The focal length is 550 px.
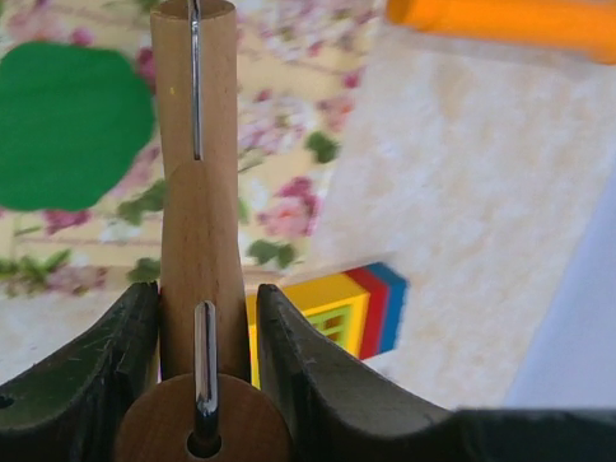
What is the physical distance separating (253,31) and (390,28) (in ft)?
0.326

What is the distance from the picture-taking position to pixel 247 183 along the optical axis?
33.7cm

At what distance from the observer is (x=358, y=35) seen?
1.094ft

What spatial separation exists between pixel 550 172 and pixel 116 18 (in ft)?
1.330

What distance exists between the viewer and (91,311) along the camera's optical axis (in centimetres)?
31.4

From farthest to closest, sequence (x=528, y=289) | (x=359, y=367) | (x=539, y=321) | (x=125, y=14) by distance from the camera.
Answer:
(x=539, y=321)
(x=528, y=289)
(x=125, y=14)
(x=359, y=367)

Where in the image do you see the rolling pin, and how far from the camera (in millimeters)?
(222,231), 158 millimeters

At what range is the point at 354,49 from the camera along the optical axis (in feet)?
1.106

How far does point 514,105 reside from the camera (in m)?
0.451

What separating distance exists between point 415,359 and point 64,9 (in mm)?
426

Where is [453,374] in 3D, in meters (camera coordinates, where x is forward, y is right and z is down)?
(0.584, 0.144, 0.145)

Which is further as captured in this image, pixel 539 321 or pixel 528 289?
pixel 539 321

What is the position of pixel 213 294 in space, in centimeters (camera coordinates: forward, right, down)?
(13.3, -2.3, 1.6)

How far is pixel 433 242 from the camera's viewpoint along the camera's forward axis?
47.1 centimetres

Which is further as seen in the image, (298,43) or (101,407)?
(298,43)

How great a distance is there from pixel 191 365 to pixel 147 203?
0.202 metres

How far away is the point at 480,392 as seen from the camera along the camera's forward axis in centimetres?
63.3

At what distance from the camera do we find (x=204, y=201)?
0.167m
